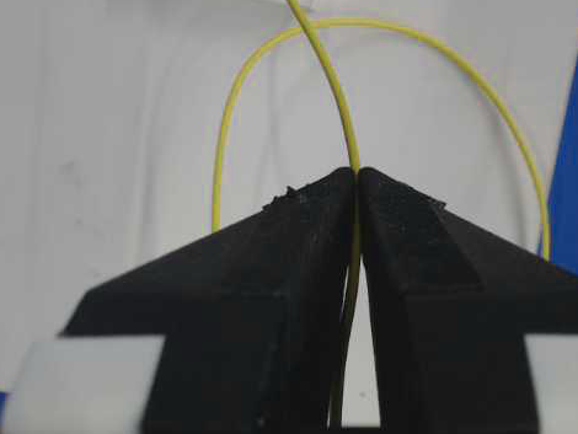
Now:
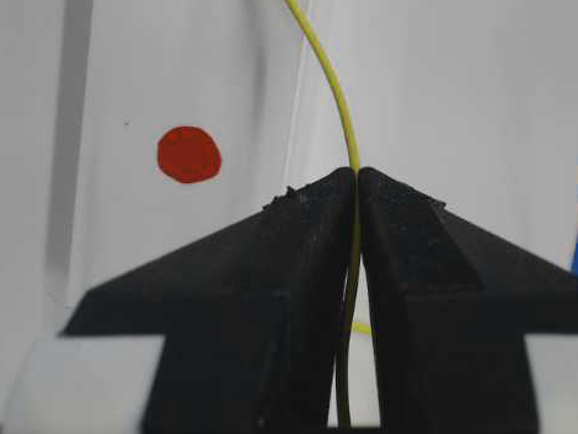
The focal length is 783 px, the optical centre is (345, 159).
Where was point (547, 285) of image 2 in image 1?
on the gripper
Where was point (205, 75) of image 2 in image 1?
out of view
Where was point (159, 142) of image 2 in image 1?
out of view
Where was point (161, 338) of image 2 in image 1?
on the gripper
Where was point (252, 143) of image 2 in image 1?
out of view
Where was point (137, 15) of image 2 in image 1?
out of view
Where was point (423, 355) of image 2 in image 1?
on the gripper
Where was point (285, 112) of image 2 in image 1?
out of view
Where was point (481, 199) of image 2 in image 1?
out of view
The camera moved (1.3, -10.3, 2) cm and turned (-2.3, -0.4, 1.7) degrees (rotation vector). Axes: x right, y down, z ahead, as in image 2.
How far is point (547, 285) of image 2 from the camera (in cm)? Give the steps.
Match in image 1: it moves with the camera, so can't triangulate
Depth by eye ≈ 8.1 cm
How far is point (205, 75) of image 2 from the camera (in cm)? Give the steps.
Match in image 1: out of view, so can't triangulate
Depth by eye ≈ 20.3 cm
